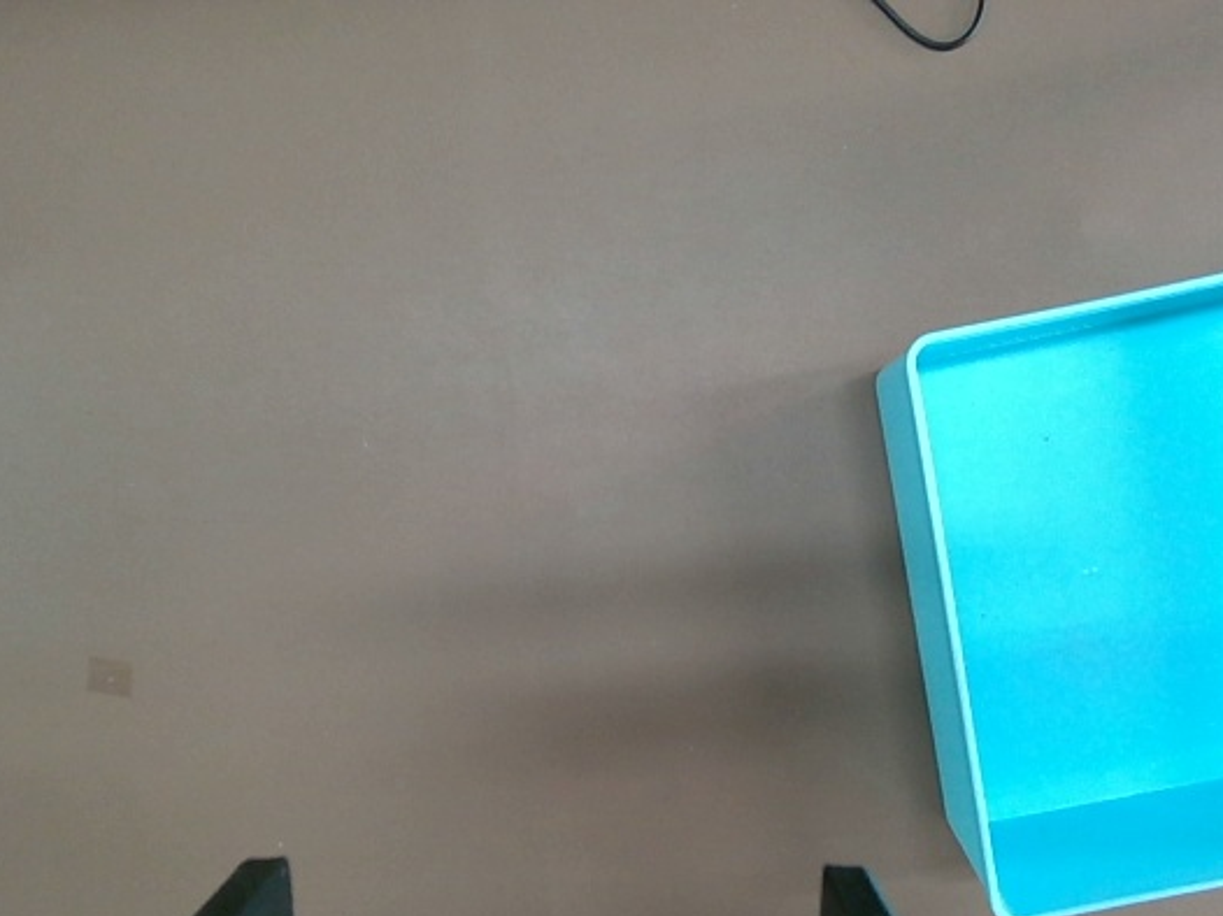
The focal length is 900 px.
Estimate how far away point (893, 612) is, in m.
0.56
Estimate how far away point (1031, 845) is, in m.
0.54
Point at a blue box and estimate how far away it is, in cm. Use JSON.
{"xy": [1126, 475], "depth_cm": 55.0}
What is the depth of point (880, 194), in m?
0.54
